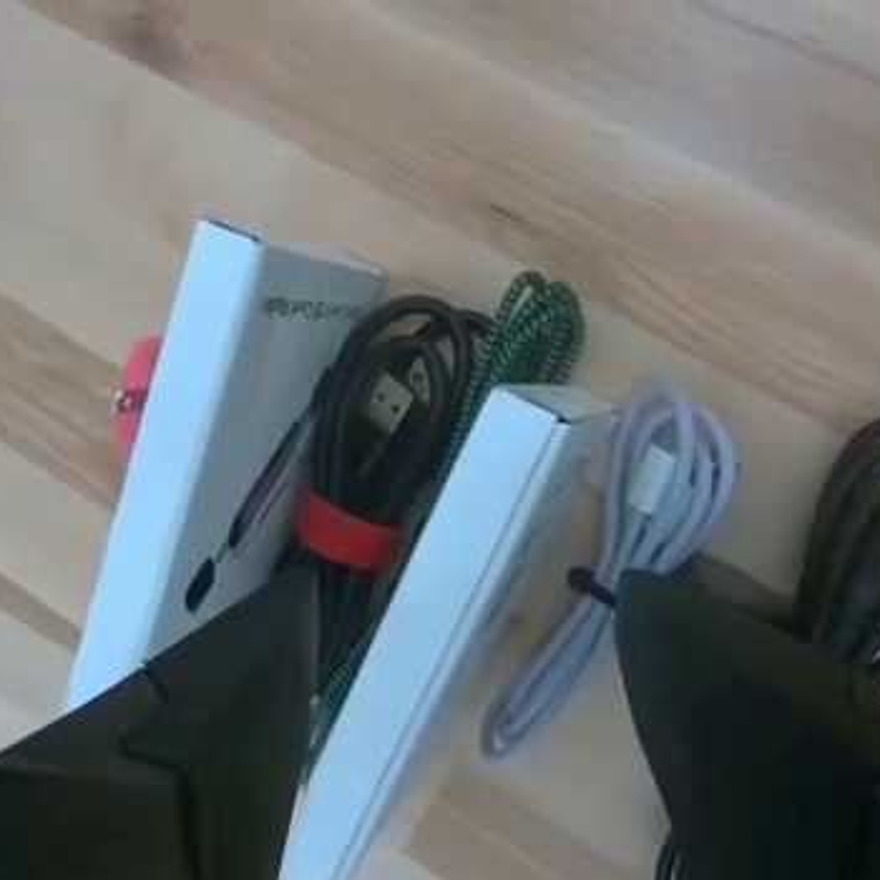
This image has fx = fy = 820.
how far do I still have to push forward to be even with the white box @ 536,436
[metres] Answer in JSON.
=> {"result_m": 0.043}
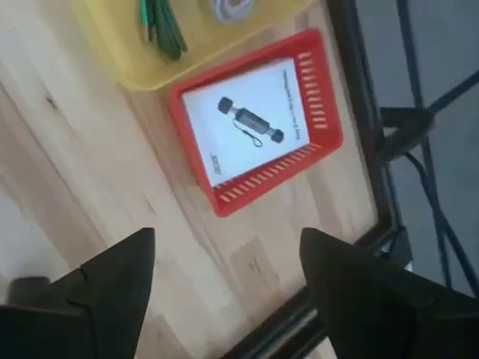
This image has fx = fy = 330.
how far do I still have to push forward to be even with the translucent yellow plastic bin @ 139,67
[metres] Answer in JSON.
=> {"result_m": 0.197}
